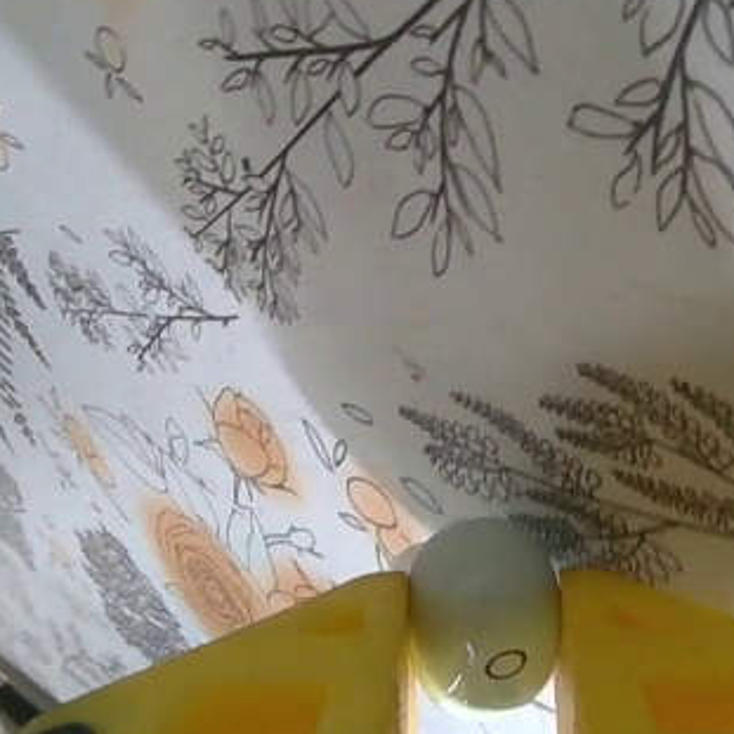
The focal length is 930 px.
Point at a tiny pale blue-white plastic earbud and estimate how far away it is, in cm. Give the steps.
Location: (485, 600)
Edges: (483, 520), (483, 713)
Apparent span = 713 - 520 = 193 px
Physical span ~ 1.8 cm
Distance = focal length * physical span / apparent span = 930 * 1.8 / 193 = 8.7 cm
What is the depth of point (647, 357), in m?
0.075
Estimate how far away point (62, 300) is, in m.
0.160
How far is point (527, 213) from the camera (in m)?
0.077
